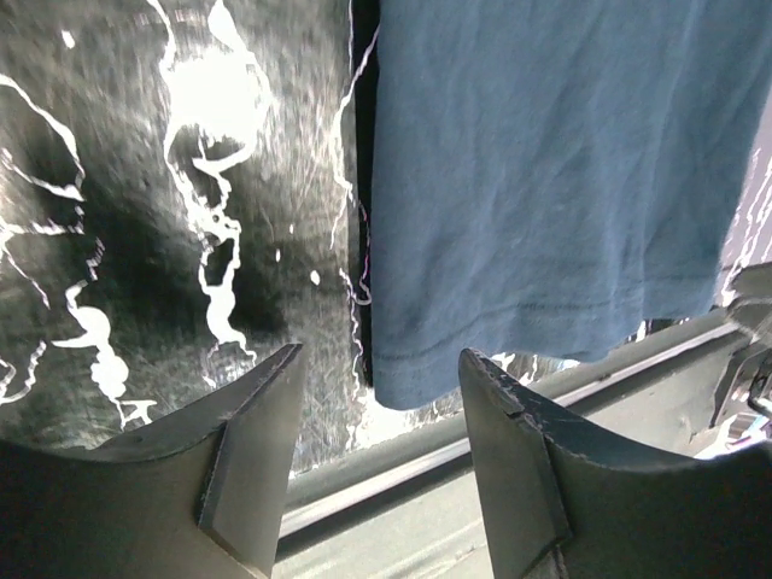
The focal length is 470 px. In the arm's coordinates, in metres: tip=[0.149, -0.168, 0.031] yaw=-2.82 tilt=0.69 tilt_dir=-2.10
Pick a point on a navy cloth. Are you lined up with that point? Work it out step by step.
Navy cloth: at (563, 141)
Spot straight below the gripper: (347, 323)
Error right in the image ~ 0.090 m
Error up in the image ~ 0.059 m
Image right, in the arm's axes = (cos(yaw), sin(yaw)) = (cos(-2.82), sin(-2.82)) = (-0.949, -0.316)
Image up, in the arm's axes = (-sin(yaw), cos(yaw)) = (0.316, -0.949)
Move = error right * image right + error up * image up = 0.090 * (-0.949, -0.316) + 0.059 * (0.316, -0.949) = (-0.067, -0.084) m
Goal = tip + move = (0.149, -0.168) + (-0.067, -0.084) = (0.082, -0.252) m
Distance to move = sqrt((-0.067)**2 + (-0.084)**2) = 0.107 m
Lined up (within 0.02 m)? 0.107 >= 0.02, so no
